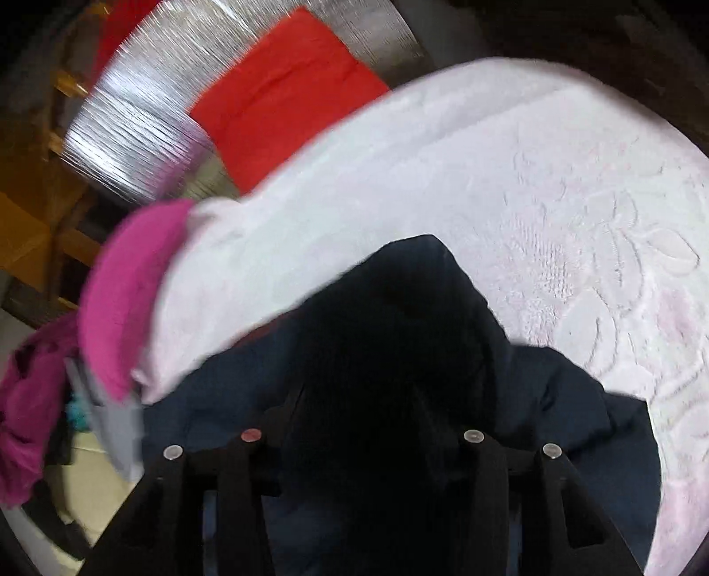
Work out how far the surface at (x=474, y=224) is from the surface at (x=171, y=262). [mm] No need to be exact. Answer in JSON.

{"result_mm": 432}

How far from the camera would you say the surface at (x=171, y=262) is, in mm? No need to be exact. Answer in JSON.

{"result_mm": 365}

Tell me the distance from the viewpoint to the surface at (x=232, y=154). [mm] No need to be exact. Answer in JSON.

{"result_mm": 431}

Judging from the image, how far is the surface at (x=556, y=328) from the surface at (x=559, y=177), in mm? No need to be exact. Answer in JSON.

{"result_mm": 116}

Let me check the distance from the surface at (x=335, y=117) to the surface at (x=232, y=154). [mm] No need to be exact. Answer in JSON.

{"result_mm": 224}

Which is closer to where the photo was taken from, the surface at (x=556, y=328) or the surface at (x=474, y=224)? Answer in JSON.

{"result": "surface at (x=556, y=328)"}

